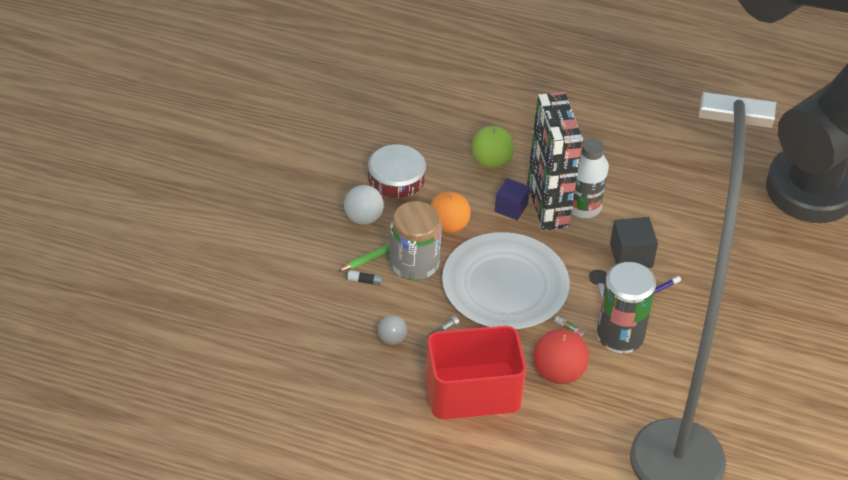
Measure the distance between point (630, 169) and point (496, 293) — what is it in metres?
0.328

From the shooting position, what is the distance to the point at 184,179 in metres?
2.503

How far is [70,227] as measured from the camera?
7.979ft

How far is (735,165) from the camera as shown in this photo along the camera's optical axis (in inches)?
77.92

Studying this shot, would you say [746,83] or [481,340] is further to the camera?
[746,83]

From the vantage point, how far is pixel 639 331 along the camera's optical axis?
7.499ft

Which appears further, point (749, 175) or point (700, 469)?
point (749, 175)

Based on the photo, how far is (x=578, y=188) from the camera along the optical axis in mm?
2443

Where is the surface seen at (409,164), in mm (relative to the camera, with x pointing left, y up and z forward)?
(21, 111, 2493)

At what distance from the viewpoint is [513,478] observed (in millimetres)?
2175

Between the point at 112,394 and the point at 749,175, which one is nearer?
the point at 112,394

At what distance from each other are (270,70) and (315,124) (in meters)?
0.140

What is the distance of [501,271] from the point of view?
7.882 ft

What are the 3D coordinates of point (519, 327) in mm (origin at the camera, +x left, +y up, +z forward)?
(-130, -120, 2322)

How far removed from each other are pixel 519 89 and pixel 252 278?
0.560 metres

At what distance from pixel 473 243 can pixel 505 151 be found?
16.7 cm

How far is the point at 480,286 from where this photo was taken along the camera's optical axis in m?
2.382
